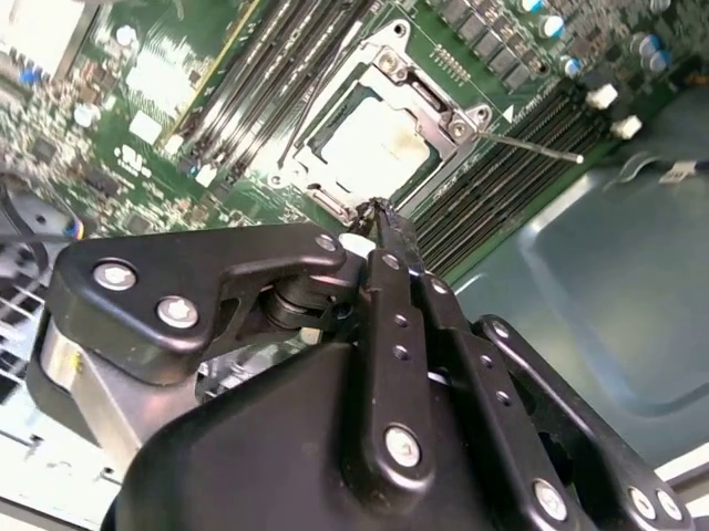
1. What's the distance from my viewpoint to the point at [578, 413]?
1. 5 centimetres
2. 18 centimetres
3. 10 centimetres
3
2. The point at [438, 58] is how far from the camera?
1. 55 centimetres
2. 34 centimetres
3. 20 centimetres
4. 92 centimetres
3
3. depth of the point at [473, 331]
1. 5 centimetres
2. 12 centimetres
2
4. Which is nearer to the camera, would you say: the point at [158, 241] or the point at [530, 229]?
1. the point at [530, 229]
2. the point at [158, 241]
2
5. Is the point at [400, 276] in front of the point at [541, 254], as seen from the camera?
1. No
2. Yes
2
